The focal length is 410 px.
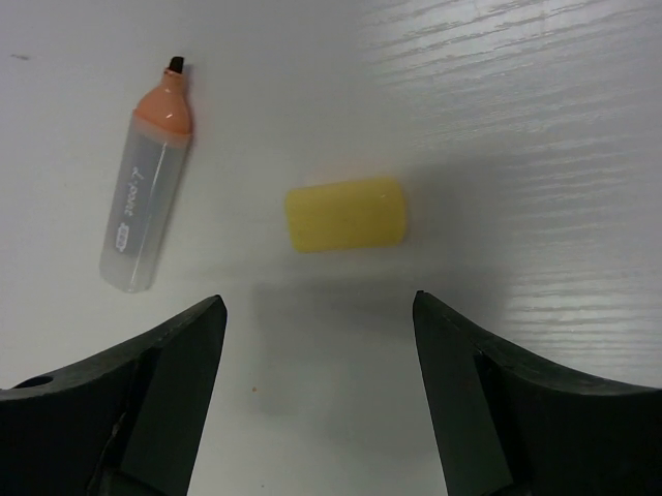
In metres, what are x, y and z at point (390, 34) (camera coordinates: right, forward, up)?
(0.019, 0.136, 0.073)

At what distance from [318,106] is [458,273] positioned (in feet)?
0.264

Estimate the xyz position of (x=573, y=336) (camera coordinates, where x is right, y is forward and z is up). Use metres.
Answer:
(0.088, 0.148, -0.031)

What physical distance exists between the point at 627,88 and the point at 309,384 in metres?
0.162

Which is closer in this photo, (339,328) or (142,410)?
(142,410)

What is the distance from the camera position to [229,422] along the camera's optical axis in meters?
0.206

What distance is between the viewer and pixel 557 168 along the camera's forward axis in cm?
13.4

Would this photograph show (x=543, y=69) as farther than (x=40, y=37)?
No

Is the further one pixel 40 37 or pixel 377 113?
pixel 40 37

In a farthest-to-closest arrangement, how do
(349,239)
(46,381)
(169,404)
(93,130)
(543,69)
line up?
1. (93,130)
2. (349,239)
3. (543,69)
4. (169,404)
5. (46,381)

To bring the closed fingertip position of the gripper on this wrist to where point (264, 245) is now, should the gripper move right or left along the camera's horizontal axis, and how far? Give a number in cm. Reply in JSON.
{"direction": "left", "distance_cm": 2.4}

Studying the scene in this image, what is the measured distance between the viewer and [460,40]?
131 millimetres

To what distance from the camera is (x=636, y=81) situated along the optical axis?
12.2 centimetres

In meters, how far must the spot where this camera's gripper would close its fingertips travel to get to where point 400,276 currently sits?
0.034

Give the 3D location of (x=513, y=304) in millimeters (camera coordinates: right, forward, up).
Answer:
(67, 151, -20)

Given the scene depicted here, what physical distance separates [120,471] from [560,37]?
161 millimetres

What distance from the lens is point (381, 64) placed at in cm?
13.9

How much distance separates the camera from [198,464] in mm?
222

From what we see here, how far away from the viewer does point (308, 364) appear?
183mm

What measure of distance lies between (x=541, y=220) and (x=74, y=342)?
0.767 feet

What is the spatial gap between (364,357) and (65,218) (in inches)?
6.17

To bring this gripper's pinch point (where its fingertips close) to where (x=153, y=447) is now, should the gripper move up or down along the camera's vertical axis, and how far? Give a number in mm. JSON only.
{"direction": "down", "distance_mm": 25}

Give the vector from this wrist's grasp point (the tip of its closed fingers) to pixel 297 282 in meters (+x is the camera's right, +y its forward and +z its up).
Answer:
(-0.010, 0.023, 0.006)

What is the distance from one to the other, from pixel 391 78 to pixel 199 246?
4.16 inches

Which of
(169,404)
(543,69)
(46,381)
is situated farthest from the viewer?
(543,69)

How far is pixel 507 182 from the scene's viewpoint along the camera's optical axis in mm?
139

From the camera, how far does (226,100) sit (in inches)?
6.21
